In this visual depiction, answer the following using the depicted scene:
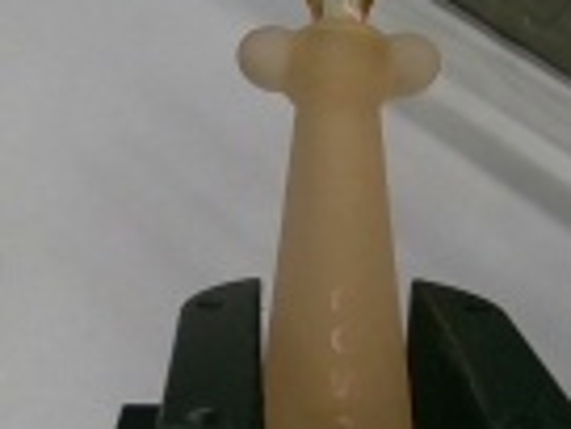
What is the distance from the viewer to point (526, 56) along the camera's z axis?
0.698 ft

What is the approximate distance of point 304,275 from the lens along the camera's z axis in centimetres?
9.3

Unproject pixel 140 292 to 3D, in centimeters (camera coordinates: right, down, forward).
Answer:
(-2.9, 1.6, 18.2)

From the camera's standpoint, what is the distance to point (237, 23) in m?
0.223

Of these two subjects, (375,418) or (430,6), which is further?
(430,6)

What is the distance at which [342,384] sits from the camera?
0.282 ft

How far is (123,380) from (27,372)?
19 mm

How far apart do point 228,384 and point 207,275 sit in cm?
10.6

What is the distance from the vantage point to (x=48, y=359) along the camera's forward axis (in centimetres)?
17.4

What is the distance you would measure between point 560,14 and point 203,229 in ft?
0.283

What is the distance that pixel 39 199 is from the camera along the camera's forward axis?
197 millimetres

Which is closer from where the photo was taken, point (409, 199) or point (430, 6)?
point (409, 199)

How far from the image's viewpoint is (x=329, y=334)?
89 mm

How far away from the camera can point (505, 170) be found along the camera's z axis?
19.5cm

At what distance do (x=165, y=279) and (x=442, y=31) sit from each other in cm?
8.9

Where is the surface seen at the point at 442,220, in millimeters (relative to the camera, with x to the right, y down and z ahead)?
(32, 2, 188)

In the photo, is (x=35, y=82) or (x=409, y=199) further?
(x=35, y=82)
